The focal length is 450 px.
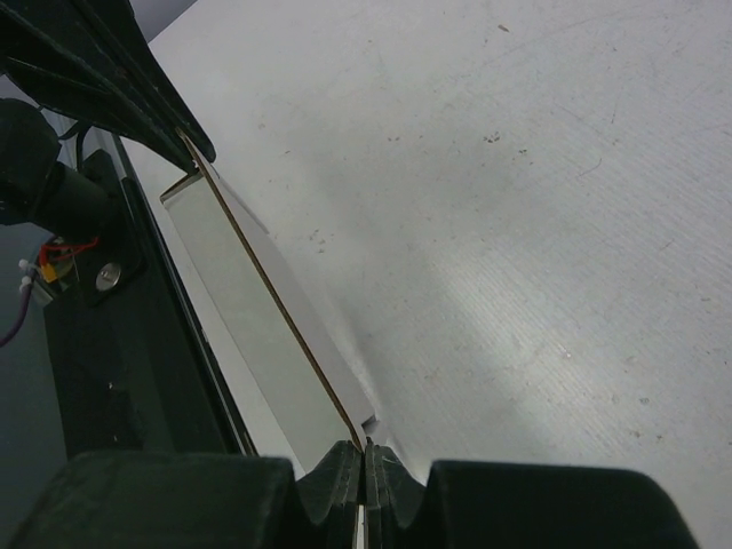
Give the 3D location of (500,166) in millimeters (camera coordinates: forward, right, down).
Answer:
(319, 97, -76)

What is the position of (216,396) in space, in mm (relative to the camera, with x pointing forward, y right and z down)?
(329, -108, 91)

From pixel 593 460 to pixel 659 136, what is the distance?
0.670 ft

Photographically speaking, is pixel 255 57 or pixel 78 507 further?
pixel 255 57

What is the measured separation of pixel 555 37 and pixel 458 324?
0.24m

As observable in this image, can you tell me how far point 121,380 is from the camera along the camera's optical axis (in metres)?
0.37

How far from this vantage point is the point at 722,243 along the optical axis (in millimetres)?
246

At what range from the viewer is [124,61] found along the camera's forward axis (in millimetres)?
159

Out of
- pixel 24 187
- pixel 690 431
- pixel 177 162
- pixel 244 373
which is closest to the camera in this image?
pixel 177 162

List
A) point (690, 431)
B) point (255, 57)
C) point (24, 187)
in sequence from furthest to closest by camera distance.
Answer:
point (255, 57)
point (24, 187)
point (690, 431)

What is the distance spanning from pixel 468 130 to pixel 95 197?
35.3 cm

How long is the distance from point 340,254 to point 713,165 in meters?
0.24

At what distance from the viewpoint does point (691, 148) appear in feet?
0.90

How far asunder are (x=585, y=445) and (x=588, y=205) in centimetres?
14.5

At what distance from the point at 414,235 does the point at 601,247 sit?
0.392 ft

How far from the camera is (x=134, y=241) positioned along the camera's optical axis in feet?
1.39

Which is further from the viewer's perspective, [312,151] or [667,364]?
[312,151]

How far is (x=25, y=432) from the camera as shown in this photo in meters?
0.39

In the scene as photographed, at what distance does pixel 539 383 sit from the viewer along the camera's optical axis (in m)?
0.25

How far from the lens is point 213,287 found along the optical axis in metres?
0.17

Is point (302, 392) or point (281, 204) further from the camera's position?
point (281, 204)

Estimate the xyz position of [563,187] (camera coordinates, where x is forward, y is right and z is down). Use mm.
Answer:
(295, 131, -57)

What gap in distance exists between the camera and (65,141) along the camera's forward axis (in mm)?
528
